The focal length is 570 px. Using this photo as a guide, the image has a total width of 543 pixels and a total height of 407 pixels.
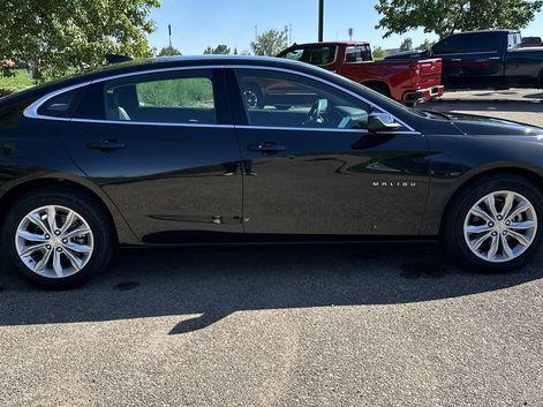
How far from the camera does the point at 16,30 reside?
12465 millimetres

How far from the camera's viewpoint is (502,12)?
99.8ft

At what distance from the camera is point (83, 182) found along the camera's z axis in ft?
12.8

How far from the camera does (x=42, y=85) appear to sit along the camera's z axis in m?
4.05

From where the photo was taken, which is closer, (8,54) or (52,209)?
(52,209)

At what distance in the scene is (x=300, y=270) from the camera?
441cm

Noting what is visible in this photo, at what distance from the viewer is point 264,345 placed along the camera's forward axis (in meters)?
3.25

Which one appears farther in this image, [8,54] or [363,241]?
[8,54]

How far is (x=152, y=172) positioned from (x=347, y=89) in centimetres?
151

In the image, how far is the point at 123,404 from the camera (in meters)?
2.69

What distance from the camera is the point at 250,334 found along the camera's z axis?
11.1ft

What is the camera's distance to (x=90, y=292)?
4.00 meters

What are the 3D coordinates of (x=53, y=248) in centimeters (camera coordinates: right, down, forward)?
(-153, 32, 397)

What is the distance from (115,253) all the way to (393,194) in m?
2.18

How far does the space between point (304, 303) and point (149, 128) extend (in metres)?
1.61

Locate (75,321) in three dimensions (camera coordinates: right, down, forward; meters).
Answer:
(-1.24, 0.74, 3.56)

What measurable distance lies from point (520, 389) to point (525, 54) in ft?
50.0

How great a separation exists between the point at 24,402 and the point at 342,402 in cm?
152

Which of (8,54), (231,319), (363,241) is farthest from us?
(8,54)

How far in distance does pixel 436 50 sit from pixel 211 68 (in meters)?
14.9

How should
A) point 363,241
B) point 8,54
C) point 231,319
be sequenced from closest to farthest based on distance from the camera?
point 231,319, point 363,241, point 8,54

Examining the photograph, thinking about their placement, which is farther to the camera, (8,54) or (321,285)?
(8,54)

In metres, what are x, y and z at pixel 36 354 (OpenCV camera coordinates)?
(-1.32, 0.85, 3.15)
